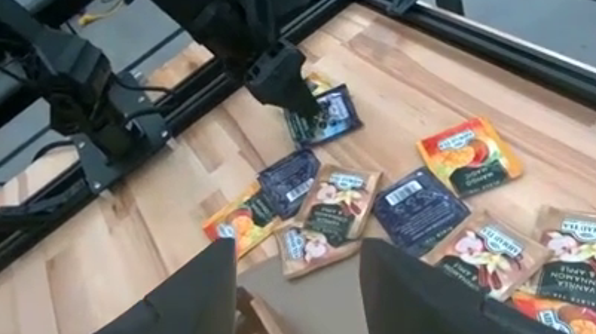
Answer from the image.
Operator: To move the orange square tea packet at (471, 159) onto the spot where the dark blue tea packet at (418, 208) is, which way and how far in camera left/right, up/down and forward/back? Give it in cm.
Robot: left 5.0, down 4.2, back 0.9
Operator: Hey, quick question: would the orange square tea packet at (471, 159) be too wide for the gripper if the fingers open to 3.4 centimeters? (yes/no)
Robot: Yes.
